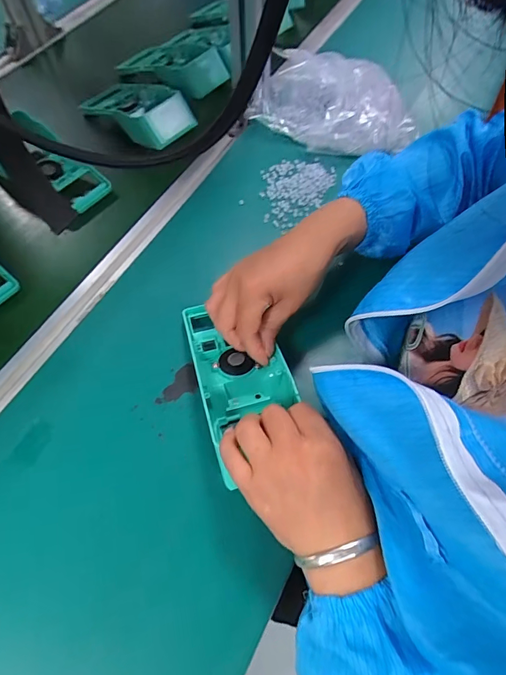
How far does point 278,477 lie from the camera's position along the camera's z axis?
273 mm

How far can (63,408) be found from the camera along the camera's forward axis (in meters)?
0.385

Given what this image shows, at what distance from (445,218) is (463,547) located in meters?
0.292

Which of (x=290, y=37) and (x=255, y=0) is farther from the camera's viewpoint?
(x=290, y=37)

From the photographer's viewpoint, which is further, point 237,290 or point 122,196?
point 122,196

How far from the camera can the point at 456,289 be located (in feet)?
0.889

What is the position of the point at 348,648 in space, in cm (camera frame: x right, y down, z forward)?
(5.7, 18.7, 24.3)

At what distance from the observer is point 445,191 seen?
0.376 m

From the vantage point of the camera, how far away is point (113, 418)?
38.4 cm

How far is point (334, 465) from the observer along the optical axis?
0.275 meters

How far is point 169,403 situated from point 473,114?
40.6 cm

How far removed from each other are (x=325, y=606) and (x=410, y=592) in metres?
0.060

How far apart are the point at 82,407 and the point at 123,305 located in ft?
0.393

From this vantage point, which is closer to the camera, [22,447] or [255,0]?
[22,447]

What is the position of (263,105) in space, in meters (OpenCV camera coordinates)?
(0.015, -0.324, 0.563)

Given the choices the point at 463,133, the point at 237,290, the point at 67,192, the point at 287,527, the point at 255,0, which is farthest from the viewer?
the point at 67,192

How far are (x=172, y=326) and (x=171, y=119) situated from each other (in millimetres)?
316

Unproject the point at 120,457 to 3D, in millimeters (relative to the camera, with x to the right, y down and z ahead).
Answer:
(-121, 109, 368)

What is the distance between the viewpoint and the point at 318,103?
23.06 inches

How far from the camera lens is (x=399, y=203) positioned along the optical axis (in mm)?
353

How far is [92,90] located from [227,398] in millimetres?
711

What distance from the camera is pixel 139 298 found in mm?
450

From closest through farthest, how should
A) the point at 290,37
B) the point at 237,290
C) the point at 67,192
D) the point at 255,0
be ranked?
1. the point at 237,290
2. the point at 255,0
3. the point at 67,192
4. the point at 290,37
